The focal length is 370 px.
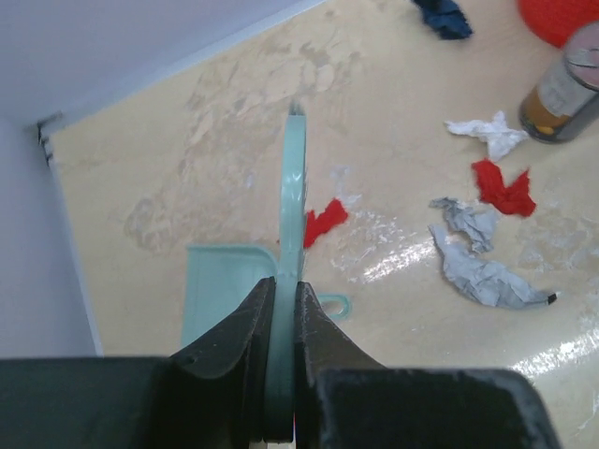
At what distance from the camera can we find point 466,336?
0.388 meters

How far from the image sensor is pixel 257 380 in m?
0.083

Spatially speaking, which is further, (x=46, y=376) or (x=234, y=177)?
(x=234, y=177)

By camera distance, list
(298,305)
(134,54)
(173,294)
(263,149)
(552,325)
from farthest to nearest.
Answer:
1. (134,54)
2. (263,149)
3. (173,294)
4. (552,325)
5. (298,305)

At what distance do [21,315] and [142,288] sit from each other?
12.6 centimetres

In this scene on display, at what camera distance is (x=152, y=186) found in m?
0.487

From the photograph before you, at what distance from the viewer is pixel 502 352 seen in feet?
1.246

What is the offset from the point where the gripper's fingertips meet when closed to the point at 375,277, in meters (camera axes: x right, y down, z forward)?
(0.088, 0.033, 0.269)

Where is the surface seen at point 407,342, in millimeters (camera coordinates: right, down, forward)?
(111, 126, 396)

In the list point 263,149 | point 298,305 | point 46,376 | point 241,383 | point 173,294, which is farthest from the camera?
point 263,149

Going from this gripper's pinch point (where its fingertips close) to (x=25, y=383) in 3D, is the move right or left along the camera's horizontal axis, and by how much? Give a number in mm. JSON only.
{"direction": "left", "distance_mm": 16}

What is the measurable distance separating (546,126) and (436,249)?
7.09 inches

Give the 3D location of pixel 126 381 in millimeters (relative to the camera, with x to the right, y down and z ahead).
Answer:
(-16, 14, 32)

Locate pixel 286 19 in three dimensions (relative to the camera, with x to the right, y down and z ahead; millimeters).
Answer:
(-27, -301, 522)

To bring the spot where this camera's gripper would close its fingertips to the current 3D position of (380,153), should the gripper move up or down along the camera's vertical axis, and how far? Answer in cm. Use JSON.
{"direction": "up", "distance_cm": 11.6}

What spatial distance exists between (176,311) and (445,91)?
0.432 metres

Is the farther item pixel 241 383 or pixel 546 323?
pixel 546 323

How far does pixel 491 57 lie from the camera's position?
46.1 cm

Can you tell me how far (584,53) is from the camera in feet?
1.092

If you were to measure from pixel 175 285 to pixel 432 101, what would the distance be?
1.298ft

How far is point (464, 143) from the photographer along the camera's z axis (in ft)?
1.441

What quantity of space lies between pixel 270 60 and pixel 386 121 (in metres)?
0.187

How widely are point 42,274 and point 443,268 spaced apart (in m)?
0.487

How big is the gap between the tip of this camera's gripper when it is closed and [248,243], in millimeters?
306

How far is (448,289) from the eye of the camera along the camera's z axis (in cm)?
40.2

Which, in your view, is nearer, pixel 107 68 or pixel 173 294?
pixel 173 294

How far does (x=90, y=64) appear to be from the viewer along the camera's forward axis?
499mm
